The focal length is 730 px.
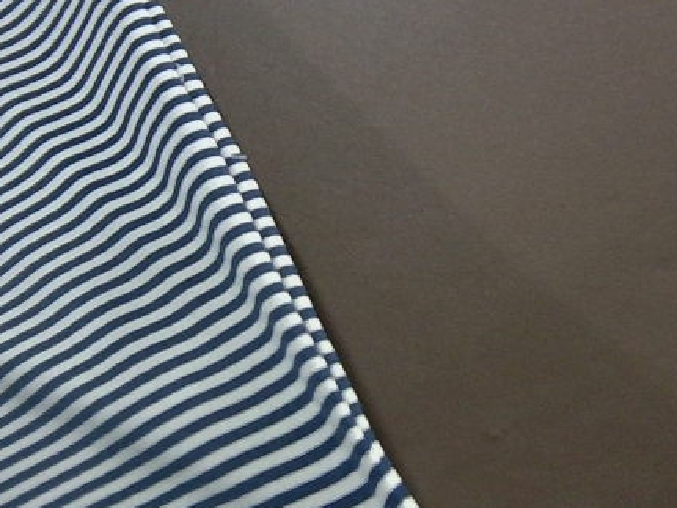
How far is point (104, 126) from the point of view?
0.233m

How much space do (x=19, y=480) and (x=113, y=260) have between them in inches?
2.61

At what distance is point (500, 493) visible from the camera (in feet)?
0.660

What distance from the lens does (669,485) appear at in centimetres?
19.1

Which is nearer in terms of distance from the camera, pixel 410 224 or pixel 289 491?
pixel 289 491

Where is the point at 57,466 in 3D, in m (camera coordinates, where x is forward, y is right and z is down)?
(0.210, -0.078, 0.059)

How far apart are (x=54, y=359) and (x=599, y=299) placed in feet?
0.516

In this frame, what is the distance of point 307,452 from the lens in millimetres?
189

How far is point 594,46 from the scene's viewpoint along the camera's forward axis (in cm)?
21.0

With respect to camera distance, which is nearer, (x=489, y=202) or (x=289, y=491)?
(x=289, y=491)

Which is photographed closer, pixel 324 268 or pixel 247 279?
pixel 247 279

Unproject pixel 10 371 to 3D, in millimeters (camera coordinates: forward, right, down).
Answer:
(220, -95, 34)

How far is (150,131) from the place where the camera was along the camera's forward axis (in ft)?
0.731

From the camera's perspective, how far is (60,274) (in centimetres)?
22.7

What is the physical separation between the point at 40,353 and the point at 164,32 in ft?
0.336

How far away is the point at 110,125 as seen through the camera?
0.759 feet

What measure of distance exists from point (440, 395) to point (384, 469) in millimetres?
36

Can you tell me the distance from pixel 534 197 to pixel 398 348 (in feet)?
0.195

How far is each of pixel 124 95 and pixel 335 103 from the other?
0.065m

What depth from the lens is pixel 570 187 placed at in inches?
8.14

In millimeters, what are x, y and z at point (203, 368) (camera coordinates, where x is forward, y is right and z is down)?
(203, -37, 31)
